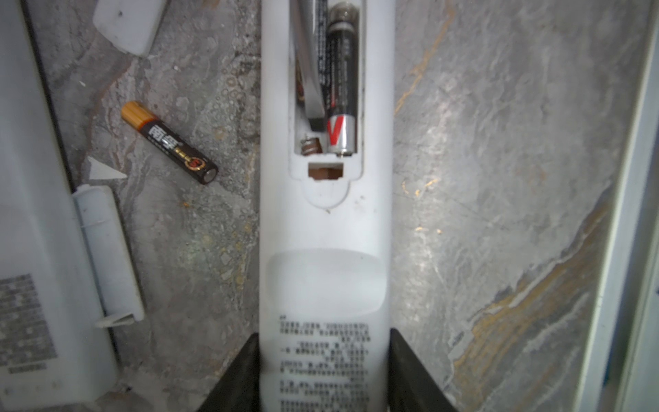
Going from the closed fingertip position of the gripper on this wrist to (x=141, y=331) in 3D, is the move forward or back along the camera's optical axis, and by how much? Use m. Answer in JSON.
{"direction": "forward", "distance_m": 0.018}

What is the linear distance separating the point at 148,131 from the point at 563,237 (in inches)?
6.92

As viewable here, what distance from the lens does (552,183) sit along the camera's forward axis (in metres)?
0.094

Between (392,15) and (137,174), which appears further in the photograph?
(137,174)

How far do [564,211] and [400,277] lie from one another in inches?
2.80

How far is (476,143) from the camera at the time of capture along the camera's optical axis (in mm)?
95

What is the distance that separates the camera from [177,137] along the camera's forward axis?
96mm

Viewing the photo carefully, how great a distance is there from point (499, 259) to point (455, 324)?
0.032m

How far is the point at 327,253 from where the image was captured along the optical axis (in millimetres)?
78

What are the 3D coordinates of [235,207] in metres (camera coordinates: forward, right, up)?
(0.104, -0.039, 0.002)

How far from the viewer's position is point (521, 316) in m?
0.099

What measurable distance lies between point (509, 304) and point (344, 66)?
4.43 inches

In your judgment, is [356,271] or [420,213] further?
[420,213]

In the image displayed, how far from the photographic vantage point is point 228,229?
0.105 m

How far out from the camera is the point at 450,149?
96 mm

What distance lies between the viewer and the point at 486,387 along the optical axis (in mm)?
102

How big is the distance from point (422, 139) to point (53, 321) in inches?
6.54

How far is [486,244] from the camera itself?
0.321 ft

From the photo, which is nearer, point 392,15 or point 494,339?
point 392,15

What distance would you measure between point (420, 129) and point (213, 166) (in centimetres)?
8.8

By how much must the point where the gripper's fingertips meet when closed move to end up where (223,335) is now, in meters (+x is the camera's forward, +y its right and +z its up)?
(0.015, -0.046, -0.003)

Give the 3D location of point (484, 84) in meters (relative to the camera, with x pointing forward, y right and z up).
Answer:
(0.093, 0.066, 0.048)

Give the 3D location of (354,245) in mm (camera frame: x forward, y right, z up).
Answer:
(78, 11, -11)

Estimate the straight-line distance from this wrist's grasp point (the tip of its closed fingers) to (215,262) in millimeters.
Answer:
58

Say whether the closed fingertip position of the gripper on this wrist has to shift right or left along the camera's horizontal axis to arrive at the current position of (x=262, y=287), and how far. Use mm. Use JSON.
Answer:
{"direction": "left", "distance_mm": 21}
